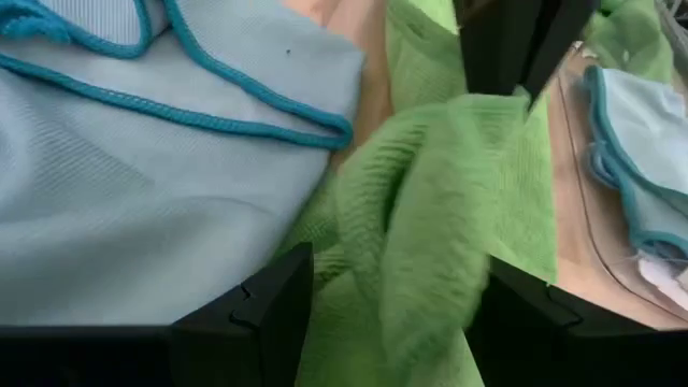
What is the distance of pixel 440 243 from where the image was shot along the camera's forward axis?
74 mm

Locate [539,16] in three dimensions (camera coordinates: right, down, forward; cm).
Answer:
(5.6, -5.1, 9.9)

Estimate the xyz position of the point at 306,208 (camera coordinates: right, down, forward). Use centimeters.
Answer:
(-1.5, 0.5, 13.4)

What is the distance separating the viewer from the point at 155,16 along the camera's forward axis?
141 millimetres

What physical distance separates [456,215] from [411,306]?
0.023 m

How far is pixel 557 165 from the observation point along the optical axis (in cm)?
24.0

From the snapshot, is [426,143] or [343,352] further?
[343,352]

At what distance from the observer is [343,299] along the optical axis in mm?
106

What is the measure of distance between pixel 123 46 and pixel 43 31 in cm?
2.9

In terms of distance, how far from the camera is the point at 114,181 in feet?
0.341

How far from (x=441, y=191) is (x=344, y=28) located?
0.173 m

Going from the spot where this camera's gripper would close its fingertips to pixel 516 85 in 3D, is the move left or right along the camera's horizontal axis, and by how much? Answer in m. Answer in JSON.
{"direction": "right", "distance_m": 0.040}

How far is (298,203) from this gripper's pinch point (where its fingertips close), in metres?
0.037

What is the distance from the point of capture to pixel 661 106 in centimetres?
28.8

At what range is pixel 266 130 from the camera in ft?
0.466

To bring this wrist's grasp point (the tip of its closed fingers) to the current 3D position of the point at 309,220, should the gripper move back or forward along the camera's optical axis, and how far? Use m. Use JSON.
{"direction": "forward", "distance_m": 0.020}

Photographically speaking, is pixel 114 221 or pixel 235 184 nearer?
pixel 114 221

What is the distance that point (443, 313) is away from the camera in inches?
2.89

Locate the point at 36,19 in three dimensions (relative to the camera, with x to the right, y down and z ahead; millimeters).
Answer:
(-94, -53, 104)

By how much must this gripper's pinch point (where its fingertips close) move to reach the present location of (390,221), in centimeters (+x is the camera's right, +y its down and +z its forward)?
(0.1, -1.2, -2.0)

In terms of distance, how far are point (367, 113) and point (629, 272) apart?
188 millimetres

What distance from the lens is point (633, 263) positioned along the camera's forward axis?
0.709ft

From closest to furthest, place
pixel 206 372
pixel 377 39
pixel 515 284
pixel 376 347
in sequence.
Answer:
pixel 206 372
pixel 515 284
pixel 376 347
pixel 377 39

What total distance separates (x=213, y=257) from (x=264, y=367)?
0.044 m

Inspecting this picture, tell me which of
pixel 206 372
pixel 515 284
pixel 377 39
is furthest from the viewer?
pixel 377 39

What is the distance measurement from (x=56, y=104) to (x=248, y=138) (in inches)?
2.43

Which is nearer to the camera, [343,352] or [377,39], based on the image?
[343,352]
